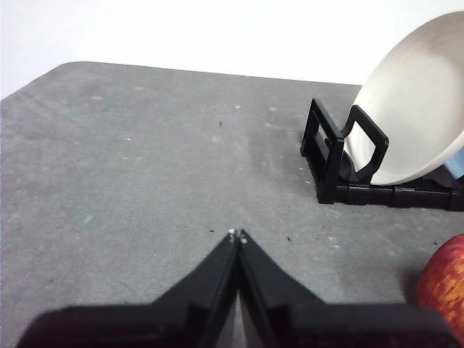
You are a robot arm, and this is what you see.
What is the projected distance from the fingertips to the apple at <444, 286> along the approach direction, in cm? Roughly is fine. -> 6
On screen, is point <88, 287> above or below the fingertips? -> below
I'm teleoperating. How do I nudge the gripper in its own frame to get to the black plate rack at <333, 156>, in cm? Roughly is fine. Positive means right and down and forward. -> +10, +3, +21
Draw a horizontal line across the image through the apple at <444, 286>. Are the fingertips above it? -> yep
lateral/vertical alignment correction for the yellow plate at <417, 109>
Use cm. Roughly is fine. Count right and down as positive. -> +21, -1
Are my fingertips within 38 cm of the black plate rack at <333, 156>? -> yep
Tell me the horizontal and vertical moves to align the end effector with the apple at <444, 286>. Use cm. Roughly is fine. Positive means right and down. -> +13, +7
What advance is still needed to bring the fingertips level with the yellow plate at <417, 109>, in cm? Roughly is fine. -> 27
